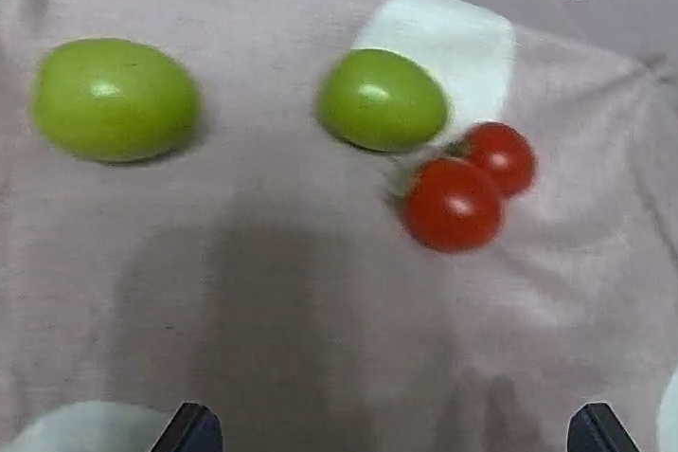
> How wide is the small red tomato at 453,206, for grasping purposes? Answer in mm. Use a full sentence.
The small red tomato at 453,206 is roughly 31 millimeters across.
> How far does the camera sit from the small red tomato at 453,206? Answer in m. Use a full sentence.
The range from the camera to the small red tomato at 453,206 is 0.175 meters.
